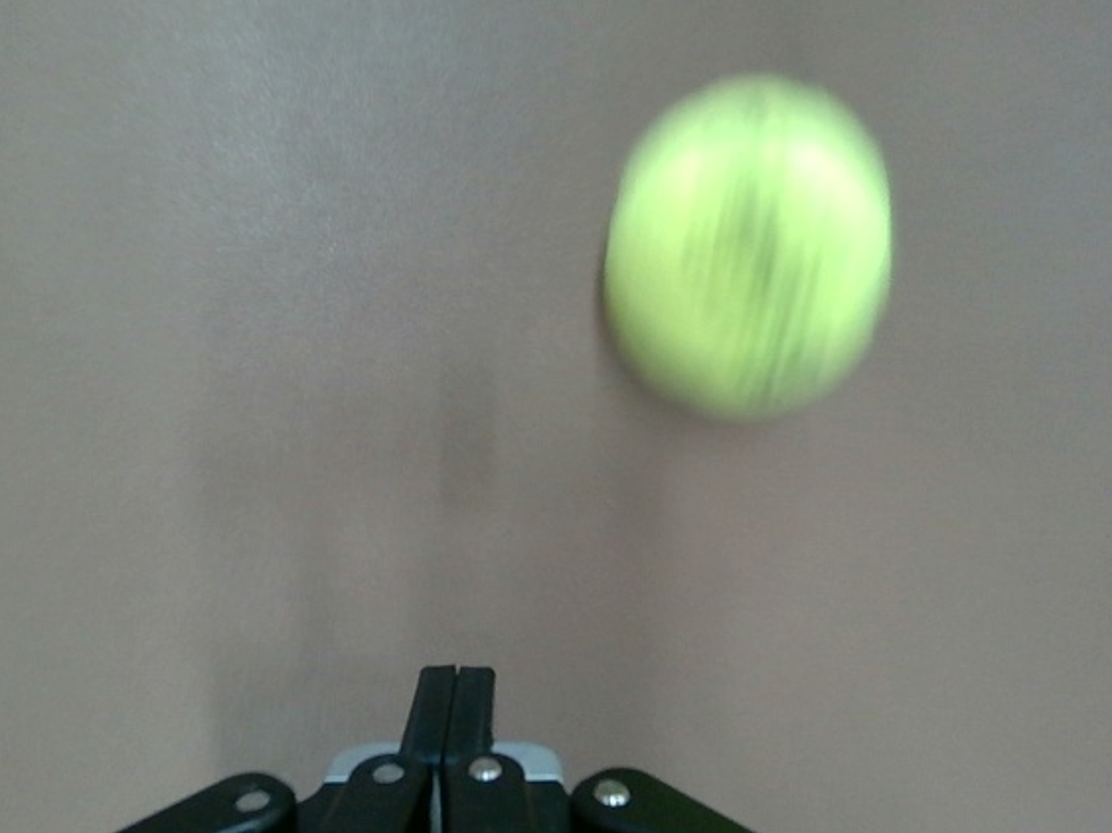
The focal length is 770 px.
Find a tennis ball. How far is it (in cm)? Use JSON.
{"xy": [747, 255], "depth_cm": 19.2}
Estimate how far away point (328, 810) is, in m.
0.11
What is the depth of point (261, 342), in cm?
21.1
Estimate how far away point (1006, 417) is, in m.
0.25
